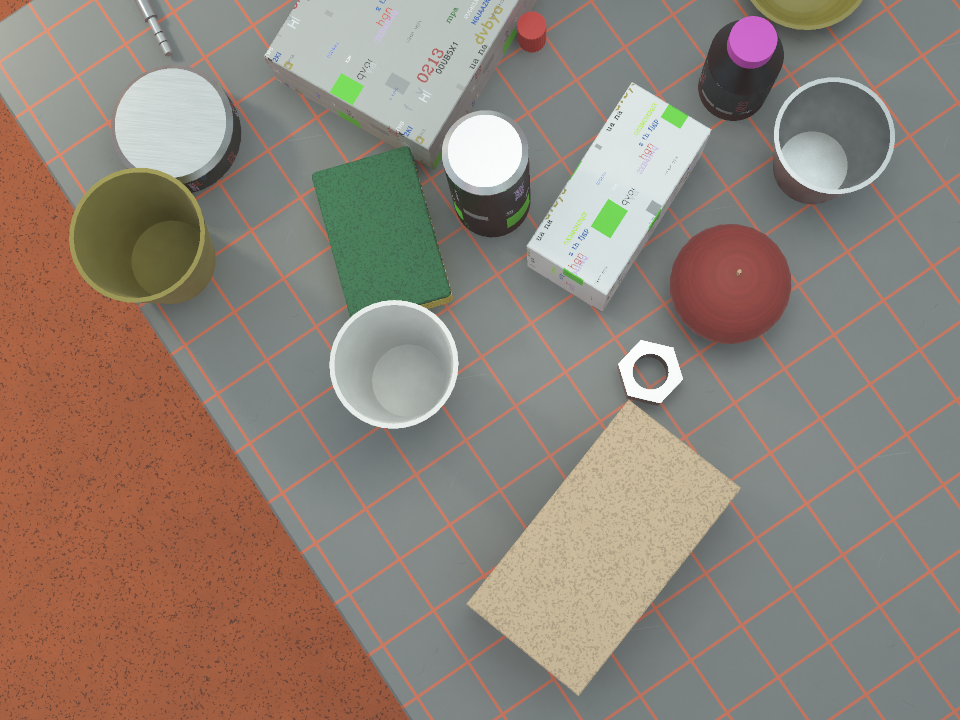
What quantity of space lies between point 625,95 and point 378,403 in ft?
0.86

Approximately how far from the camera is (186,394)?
5.328 ft

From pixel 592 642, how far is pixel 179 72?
1.553ft

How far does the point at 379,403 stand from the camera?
38.89 inches

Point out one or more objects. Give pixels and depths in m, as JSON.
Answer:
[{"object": "cap", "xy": [531, 32], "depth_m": 0.992}, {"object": "box", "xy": [603, 547], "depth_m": 0.890}]

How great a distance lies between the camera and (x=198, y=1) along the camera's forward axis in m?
1.03

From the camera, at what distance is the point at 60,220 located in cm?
165.4

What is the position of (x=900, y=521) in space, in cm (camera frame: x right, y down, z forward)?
(28.2, 10.8, 96.9)

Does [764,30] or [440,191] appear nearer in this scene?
[764,30]

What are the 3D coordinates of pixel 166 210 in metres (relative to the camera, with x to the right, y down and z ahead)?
(-0.215, -0.103, 0.992)

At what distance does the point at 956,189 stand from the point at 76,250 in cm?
59.2

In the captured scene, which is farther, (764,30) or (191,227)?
(191,227)

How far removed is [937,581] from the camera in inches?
37.91

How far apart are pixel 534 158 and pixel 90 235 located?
306 mm

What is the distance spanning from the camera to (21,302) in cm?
164.5

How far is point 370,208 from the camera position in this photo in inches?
38.53

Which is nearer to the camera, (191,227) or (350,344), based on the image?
(350,344)

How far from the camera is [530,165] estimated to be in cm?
100.9
